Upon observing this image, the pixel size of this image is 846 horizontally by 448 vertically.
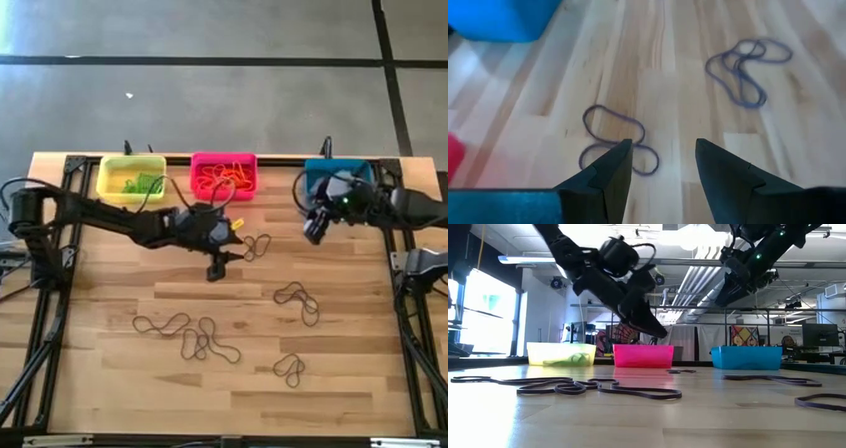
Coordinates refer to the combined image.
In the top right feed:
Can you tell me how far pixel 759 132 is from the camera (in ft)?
0.656

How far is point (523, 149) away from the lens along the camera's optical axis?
0.626 ft

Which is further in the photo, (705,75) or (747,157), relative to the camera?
(705,75)

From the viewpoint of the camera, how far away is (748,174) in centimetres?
6.7

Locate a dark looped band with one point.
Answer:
[614,138]

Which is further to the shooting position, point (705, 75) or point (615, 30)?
point (615, 30)

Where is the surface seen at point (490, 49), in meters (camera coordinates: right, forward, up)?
(-0.213, 0.269, 0.086)

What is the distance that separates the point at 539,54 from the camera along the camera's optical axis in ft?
0.865

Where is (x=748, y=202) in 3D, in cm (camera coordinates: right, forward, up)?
(3.1, 6.1, -2.7)

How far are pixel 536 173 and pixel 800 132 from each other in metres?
0.256

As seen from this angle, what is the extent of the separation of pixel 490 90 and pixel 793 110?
340 millimetres

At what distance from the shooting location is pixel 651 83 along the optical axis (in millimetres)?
236

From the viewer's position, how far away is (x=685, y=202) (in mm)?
165

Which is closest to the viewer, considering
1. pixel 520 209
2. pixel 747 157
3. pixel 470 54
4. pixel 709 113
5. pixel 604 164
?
pixel 520 209

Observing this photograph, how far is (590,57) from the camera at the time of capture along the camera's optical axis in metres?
0.261

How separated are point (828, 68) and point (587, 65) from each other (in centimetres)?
30.0

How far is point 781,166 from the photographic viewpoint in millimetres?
181

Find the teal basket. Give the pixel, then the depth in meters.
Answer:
[501, 17], 0.241 meters

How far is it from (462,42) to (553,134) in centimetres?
21.9
